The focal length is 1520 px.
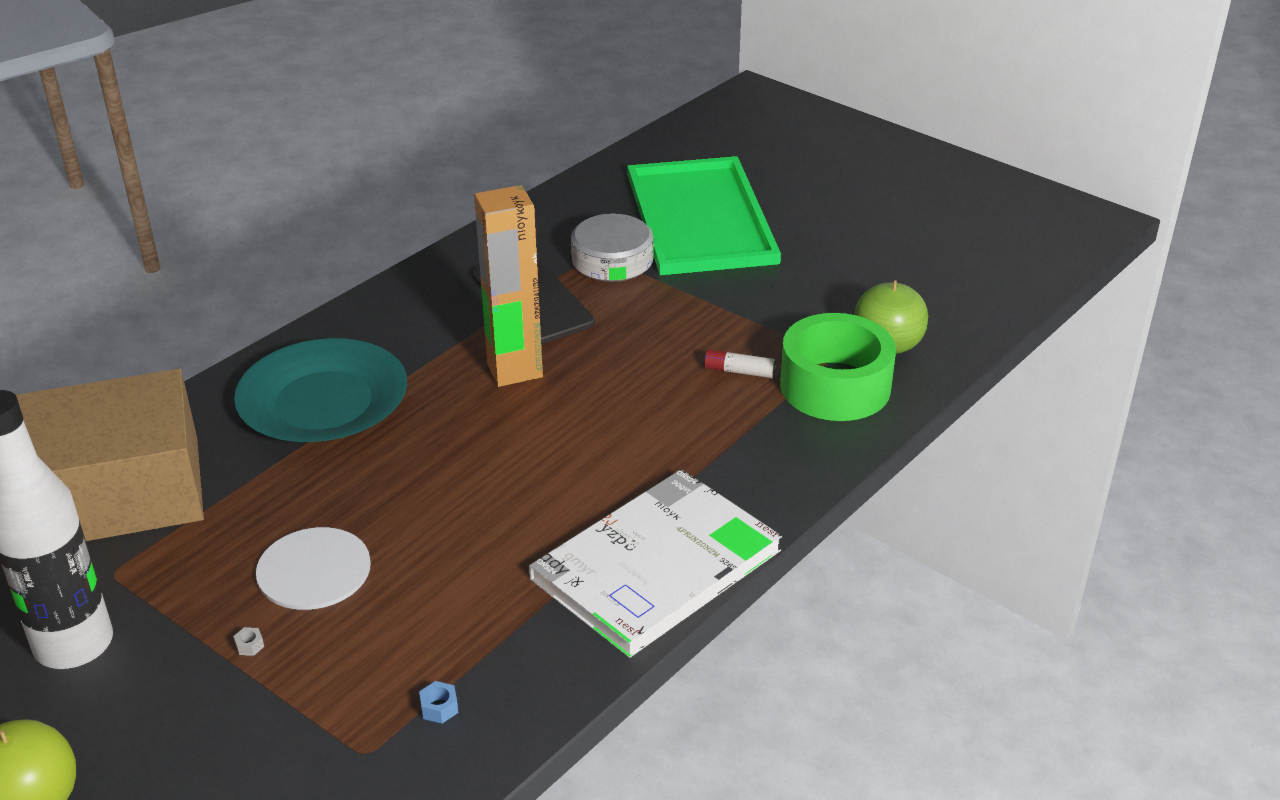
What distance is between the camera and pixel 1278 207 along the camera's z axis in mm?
2951

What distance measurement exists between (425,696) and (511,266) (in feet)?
1.356

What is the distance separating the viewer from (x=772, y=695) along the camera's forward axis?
1.982 metres

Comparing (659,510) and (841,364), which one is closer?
(659,510)

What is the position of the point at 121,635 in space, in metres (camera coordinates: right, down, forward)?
(-0.401, 0.182, 1.177)

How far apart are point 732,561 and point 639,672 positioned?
127mm

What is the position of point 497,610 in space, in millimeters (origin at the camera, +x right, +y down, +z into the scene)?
(-112, 165, 1196)

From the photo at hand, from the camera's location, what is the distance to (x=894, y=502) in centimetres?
215.4

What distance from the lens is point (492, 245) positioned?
1330 mm

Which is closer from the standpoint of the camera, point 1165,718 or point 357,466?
point 357,466

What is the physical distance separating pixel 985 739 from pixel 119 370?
59.87 inches

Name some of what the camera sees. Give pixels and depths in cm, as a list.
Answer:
- nut [249, 646]: 115.3 cm

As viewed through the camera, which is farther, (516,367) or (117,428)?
(516,367)

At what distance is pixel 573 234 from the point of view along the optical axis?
1573mm

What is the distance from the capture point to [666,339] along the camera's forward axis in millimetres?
1484

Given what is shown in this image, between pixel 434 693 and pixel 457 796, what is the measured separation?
0.089m

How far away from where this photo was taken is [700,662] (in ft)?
6.653

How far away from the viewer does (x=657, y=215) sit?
1663mm
